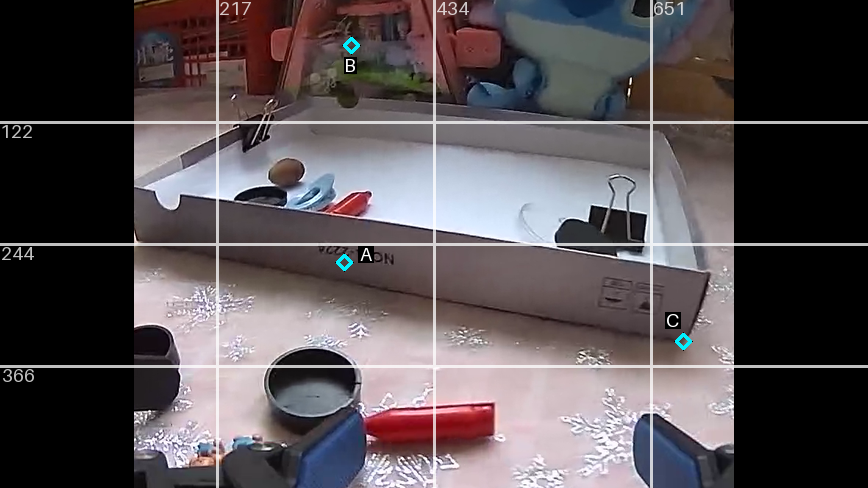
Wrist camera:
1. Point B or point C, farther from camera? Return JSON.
{"result": "point B"}
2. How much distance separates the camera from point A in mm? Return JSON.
{"result_mm": 248}
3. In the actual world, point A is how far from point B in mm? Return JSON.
{"result_mm": 293}
